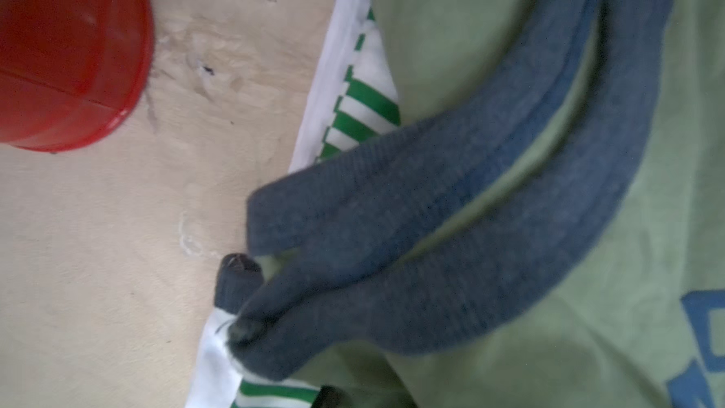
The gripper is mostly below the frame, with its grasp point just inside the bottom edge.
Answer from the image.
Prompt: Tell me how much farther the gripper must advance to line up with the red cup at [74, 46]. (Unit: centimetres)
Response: 3.4 centimetres from the fingertips.

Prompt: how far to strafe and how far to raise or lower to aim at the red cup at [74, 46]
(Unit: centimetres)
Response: Needs 9.0 centimetres to the left and 9.9 centimetres up to point at the red cup at [74, 46].

